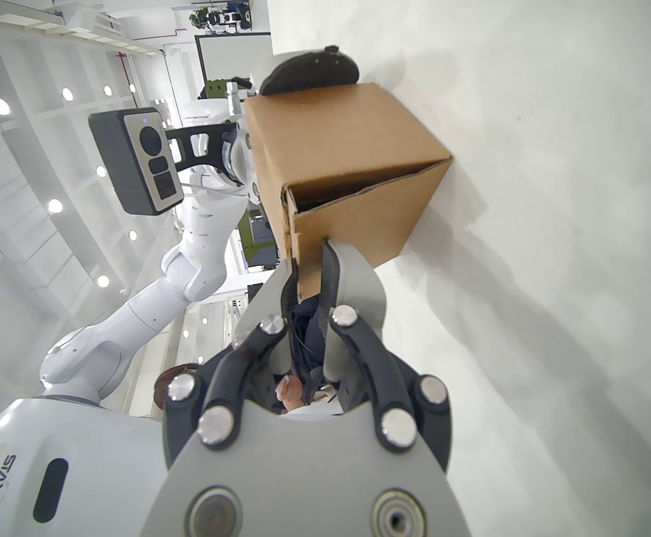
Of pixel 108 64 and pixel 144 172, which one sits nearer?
pixel 144 172

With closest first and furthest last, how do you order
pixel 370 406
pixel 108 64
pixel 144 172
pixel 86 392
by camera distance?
pixel 370 406 < pixel 144 172 < pixel 86 392 < pixel 108 64

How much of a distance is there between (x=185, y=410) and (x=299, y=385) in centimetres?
88.2

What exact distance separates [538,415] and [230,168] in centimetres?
27.0

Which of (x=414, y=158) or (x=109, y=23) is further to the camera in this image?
(x=109, y=23)

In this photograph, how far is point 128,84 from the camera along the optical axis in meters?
5.745

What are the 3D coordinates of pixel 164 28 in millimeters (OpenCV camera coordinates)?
(-3284, -4980, 4954)

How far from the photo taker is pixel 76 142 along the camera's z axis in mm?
4300

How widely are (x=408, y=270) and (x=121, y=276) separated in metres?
6.409

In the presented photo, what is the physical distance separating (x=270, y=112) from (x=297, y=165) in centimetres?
4.3

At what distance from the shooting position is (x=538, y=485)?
8.1 centimetres

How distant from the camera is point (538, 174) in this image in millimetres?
67

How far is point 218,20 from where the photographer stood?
410.1 centimetres

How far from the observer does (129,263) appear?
5.355 meters

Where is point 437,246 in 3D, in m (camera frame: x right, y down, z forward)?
(0.063, -0.004, 0.123)

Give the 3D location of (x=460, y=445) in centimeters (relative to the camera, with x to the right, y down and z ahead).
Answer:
(8.8, 11.5, 13.4)

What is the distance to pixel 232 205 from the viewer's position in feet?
1.253

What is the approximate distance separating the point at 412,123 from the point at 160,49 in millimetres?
7898

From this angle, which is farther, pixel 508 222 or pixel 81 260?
pixel 81 260

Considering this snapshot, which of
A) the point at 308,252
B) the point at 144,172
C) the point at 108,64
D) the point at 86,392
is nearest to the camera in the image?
the point at 308,252

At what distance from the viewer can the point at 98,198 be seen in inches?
185.70

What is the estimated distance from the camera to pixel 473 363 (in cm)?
11.2

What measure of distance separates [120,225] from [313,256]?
21.860ft
